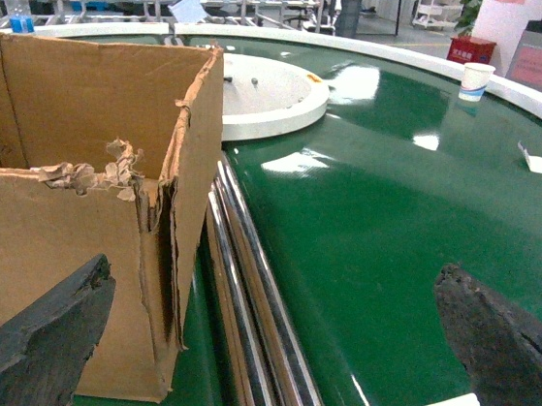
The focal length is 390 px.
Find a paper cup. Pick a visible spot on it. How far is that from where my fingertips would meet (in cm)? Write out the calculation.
Where the fingertips would meet: at (273, 268), depth ≈ 10.1 cm
Paper cup: at (476, 79), depth ≈ 98.2 cm
Ahead = object depth − fingertip depth = 98.2 − 10.1 = 88.1 cm
Right of the fingertips ≈ 59.9 cm
Down from the fingertips ≈ -28.3 cm
Distance = √(ahead² + right² + down²) = √(88.1² + 59.9² + (-28.3)²) = 110.2 cm
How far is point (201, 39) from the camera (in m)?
1.510
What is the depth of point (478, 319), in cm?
8.5
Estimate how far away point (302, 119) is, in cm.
76.6
